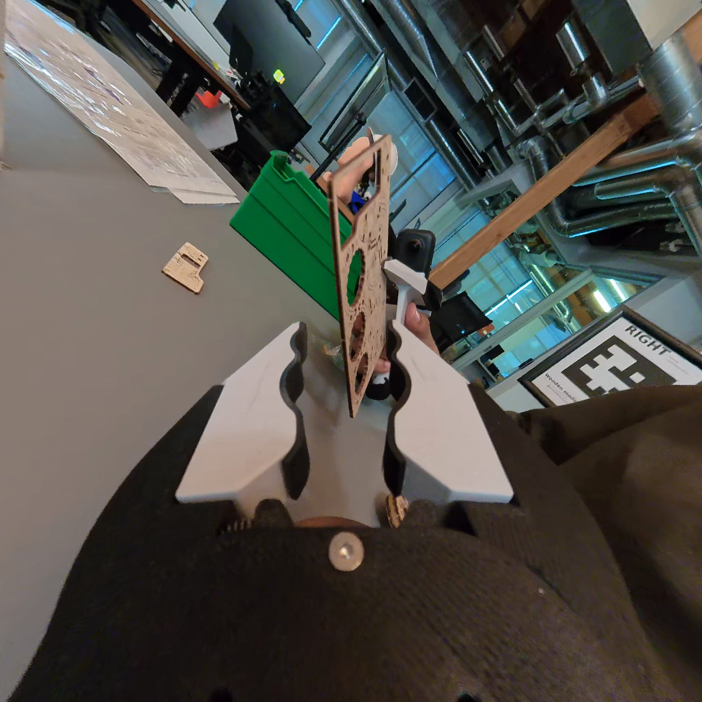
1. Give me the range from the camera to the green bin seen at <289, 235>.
39.2 cm
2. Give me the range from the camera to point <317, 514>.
18.7 cm
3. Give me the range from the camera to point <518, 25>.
309.9 cm
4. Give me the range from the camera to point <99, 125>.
28.7 cm
